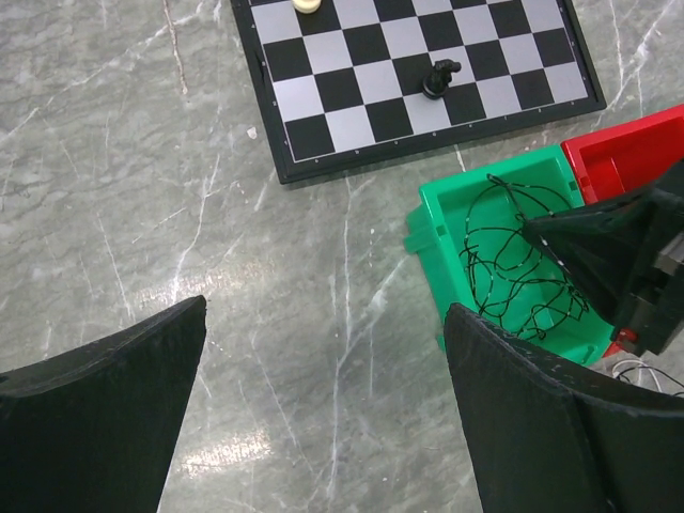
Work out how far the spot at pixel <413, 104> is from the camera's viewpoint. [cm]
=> 36.4 cm
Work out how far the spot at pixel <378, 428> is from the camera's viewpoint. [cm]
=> 35.0 cm
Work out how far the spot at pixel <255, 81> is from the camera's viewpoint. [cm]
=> 34.7 cm
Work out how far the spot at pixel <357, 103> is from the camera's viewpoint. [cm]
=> 35.7 cm
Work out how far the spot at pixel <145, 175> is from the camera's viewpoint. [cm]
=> 34.7 cm
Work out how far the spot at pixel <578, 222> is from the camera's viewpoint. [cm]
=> 22.3 cm
